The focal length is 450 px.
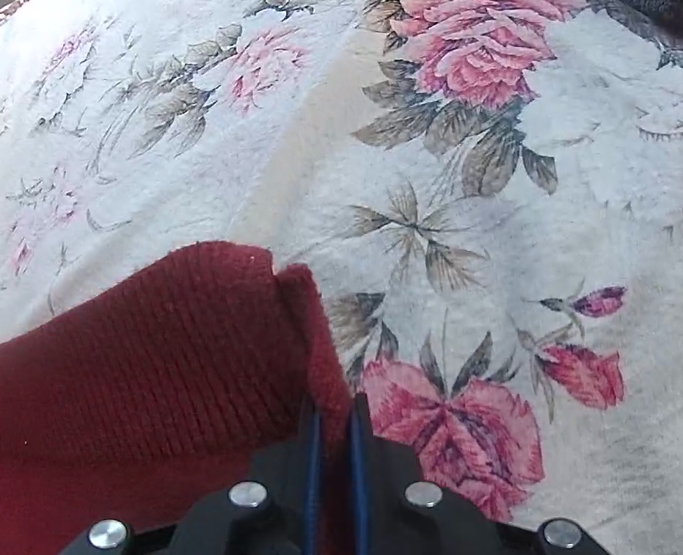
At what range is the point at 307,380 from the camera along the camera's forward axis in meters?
0.113

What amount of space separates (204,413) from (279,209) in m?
0.149

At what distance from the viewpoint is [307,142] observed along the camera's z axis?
0.259 meters

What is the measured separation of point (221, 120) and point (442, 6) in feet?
0.576

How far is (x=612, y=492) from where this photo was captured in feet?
0.429

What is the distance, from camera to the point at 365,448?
91mm

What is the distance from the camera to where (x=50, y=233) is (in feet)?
1.109

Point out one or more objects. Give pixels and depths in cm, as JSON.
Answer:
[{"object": "blanket", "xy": [554, 169], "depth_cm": 19.1}]

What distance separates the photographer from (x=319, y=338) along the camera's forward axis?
0.380 feet

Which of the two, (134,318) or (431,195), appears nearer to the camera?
(134,318)

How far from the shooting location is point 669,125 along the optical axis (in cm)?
17.4

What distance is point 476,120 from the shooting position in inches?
8.65

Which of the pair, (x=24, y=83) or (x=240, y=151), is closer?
(x=240, y=151)

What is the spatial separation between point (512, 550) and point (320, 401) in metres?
0.058

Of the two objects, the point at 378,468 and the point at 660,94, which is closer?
the point at 378,468

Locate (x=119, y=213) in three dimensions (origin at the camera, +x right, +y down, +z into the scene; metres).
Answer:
(-0.166, -0.050, 0.308)

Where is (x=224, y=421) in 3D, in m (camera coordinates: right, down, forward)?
(-0.033, 0.040, 0.118)

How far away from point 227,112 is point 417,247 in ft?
0.619
